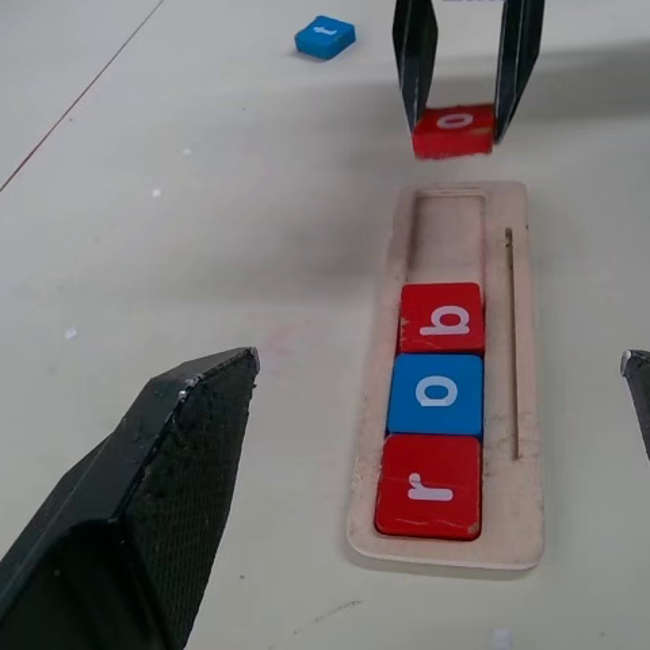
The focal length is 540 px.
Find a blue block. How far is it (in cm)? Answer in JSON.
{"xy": [327, 35], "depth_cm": 33.8}
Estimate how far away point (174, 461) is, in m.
0.068
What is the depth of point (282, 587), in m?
0.153
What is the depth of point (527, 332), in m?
0.195
